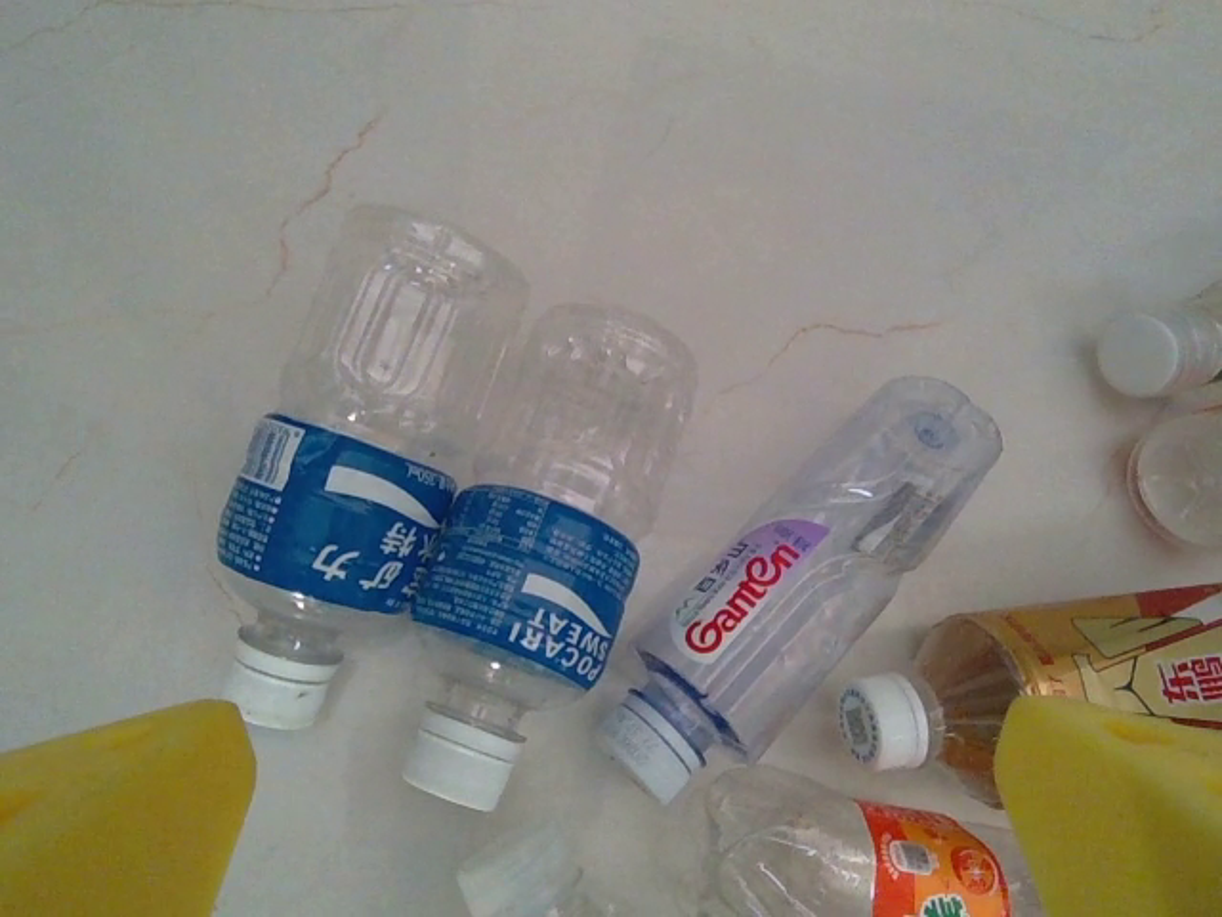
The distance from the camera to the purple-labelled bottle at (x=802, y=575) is 24 cm.
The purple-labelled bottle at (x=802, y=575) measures 5 cm across.
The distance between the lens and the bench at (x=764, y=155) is 36 cm.
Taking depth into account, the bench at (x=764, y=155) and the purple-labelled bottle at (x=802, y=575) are 22 cm apart.
